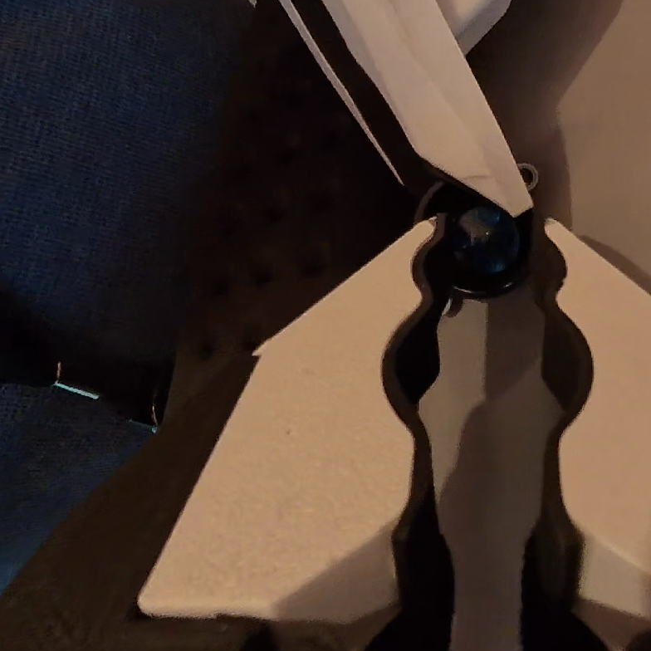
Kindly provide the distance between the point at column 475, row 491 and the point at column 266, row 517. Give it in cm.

roughly 10.2 cm

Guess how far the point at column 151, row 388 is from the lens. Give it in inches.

Somewhere near 10.1 in.

